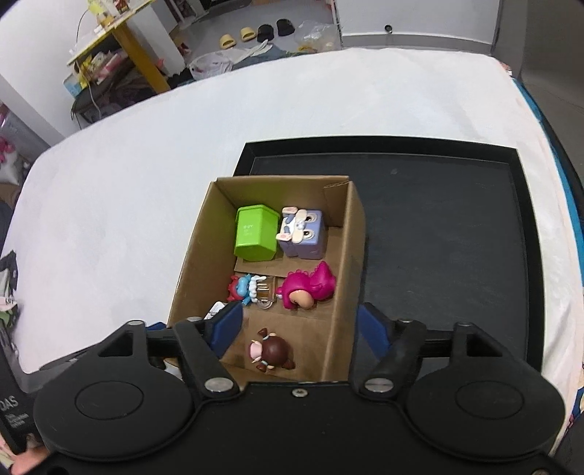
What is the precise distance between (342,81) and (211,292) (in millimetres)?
426

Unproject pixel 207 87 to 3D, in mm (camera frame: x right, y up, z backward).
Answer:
(-220, 367, -535)

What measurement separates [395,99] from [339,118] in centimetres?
10.7

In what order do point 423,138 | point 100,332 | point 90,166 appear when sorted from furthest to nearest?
point 90,166 > point 100,332 > point 423,138

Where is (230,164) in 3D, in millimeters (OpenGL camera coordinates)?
(-112, 126, -413)

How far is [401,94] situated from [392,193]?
8.39 inches

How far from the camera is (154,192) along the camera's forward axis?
43.7cm

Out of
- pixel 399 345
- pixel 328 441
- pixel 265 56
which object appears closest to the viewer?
pixel 328 441

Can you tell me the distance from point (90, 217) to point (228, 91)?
0.418m

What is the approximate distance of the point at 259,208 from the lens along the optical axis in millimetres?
296

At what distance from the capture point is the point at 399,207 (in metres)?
0.321

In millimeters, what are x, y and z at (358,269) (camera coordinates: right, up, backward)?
(57, -25, -257)

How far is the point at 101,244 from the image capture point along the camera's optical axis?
1.413 feet

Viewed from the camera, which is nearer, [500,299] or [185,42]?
[500,299]

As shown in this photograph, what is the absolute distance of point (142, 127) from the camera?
0.543 metres

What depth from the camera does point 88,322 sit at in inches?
14.61

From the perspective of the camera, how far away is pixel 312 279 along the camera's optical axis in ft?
0.900

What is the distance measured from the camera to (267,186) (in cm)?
27.2

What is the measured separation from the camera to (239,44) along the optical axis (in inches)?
55.89

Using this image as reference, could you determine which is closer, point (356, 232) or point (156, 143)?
point (356, 232)

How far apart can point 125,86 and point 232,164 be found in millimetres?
1371

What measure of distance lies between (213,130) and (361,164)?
11.28 inches

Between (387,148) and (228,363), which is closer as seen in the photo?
(228,363)
